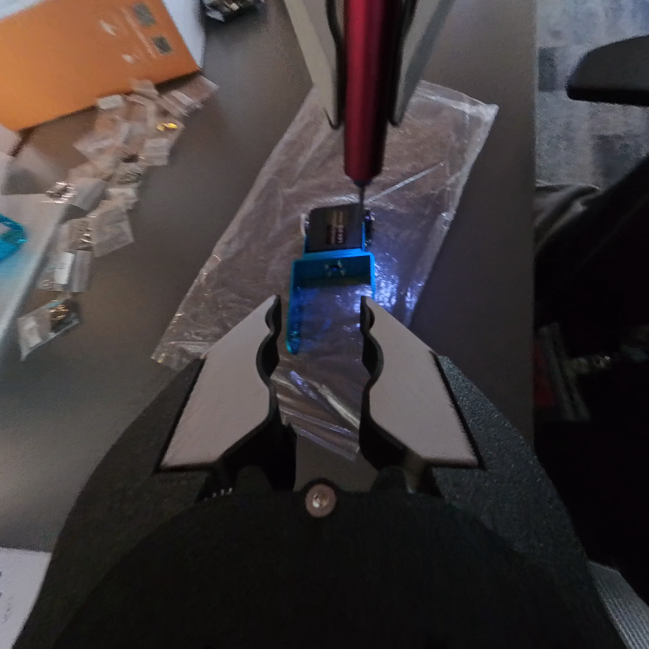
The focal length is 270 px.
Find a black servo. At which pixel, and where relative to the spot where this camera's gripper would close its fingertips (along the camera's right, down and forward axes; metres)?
(334,228), offset (0.007, -0.054, 0.042)

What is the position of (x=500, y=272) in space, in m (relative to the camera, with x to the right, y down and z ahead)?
(0.119, -0.035, 0.183)

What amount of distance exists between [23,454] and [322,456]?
0.24 m

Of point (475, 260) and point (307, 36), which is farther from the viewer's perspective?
point (475, 260)

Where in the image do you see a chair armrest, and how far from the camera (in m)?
[611, 70], 0.303 m

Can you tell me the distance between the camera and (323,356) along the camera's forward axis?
19.0cm

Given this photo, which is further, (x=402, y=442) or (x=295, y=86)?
(x=295, y=86)

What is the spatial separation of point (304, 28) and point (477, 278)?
160mm

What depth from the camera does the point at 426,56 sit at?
104mm

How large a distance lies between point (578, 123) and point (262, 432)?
63.07 inches

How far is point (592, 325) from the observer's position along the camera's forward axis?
0.19 m

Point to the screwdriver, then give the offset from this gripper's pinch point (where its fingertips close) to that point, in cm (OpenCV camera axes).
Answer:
(363, 87), offset (1.5, -7.7, -4.7)

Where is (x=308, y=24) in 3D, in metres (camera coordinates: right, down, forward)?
(-0.006, -0.105, 0.096)

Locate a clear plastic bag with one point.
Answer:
(421,158)

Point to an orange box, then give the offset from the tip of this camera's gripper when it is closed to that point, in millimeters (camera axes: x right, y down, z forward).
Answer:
(88,53), offset (-257, -281, 144)

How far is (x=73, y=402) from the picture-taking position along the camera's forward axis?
0.722 feet

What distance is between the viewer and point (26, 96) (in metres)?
0.33

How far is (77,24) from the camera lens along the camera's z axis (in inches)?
10.86

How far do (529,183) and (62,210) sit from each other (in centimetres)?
44.0

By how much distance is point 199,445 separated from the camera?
0.07 meters

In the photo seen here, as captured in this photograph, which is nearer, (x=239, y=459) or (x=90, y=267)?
(x=239, y=459)

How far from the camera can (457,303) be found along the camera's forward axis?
183mm

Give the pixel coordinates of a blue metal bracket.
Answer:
(332, 273)
